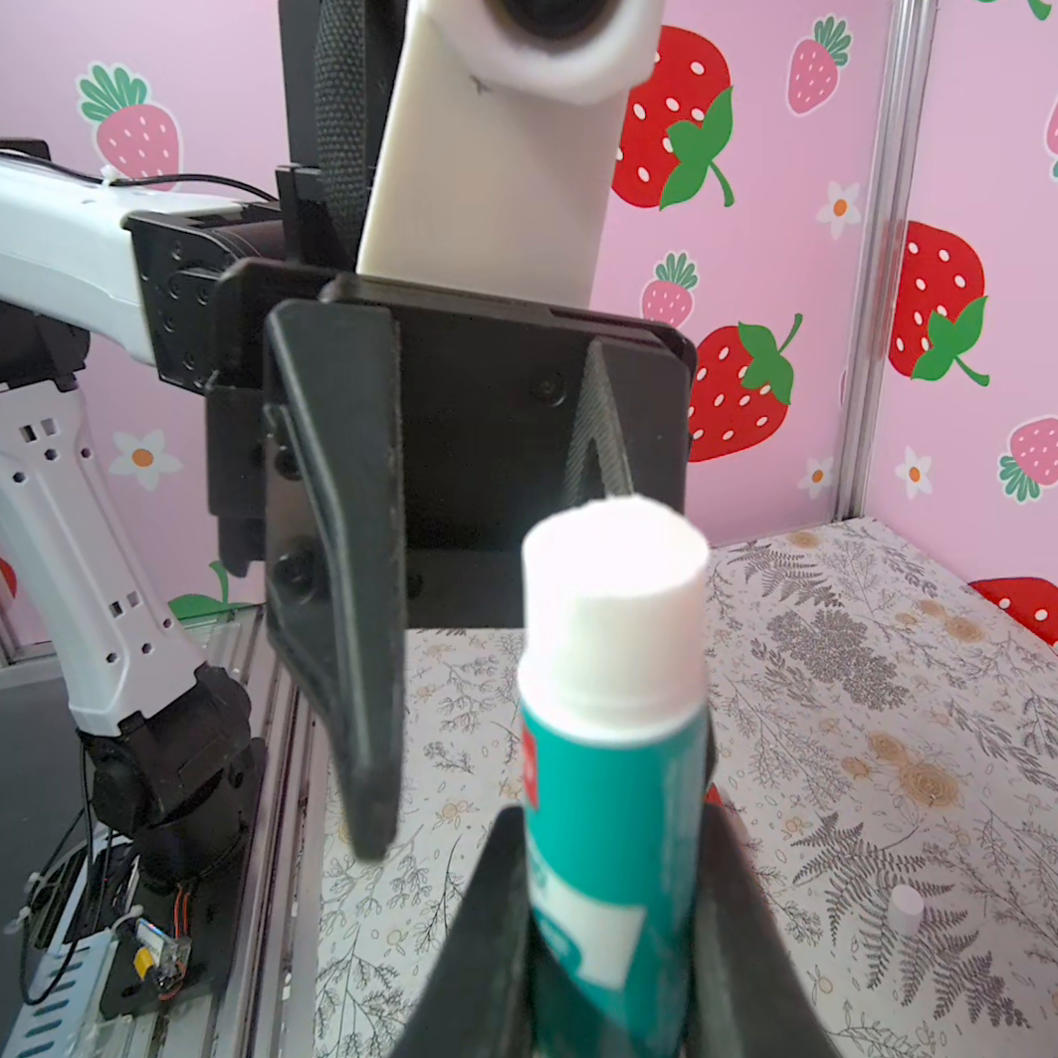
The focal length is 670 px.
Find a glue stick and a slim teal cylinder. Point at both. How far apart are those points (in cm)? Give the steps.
Glue stick: at (614, 893), depth ≈ 6.7 cm
Slim teal cylinder: at (614, 797), depth ≈ 6.4 cm
Gap in the image plane ≈ 1.0 cm
Depth gap = 6.7 - 6.4 = 0.3 cm
Distance = √(gap in the image plane² + depth gap²) = √(1.0² + 0.3²) = 1.0 cm
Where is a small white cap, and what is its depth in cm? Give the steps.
Pixel: (614, 632)
Edge pixels: (526, 616), (704, 620)
Size in the image = √((704 - 526)² + (620 - 616)²) = 178 px
True size ≈ 1.7 cm
Depth = focal length · true size / size in the image = 670 · 1.7 / 178 = 6.4 cm
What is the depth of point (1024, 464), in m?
0.712
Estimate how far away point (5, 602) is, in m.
0.696
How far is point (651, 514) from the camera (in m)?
0.069
